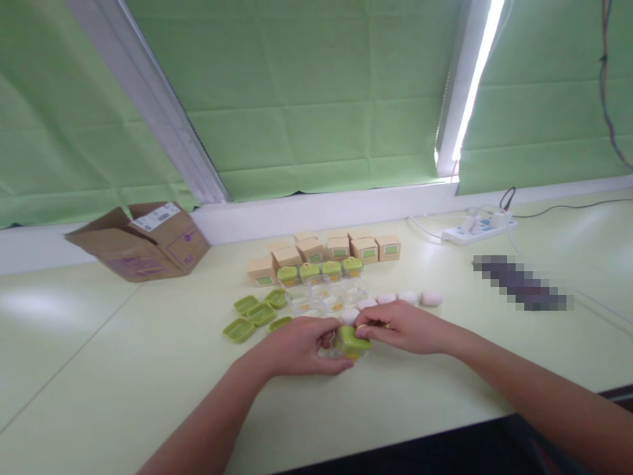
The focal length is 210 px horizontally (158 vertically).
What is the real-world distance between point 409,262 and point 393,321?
288mm

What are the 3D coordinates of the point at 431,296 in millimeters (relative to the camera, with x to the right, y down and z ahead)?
(211, 142, 368)

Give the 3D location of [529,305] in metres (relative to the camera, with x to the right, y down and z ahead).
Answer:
(0.407, 0.172, 0.362)

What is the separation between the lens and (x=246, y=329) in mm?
383

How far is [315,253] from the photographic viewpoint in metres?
0.532

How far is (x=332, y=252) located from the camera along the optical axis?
20.32 inches

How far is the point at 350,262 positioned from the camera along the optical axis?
1.532ft

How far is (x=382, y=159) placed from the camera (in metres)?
0.718

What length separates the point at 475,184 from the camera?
0.664m

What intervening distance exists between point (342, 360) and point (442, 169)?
76.8cm

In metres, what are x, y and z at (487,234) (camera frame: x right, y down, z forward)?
(0.464, -0.010, 0.531)

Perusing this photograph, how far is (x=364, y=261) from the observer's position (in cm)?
49.2

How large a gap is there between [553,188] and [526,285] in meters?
0.673

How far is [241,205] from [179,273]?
29.6 cm

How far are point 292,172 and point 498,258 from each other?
2.121 feet

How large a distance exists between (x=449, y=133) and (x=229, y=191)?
2.406 ft

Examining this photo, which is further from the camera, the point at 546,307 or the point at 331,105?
the point at 331,105

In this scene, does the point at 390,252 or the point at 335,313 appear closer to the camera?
the point at 335,313

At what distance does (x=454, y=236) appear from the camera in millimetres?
539

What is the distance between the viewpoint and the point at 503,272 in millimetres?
406
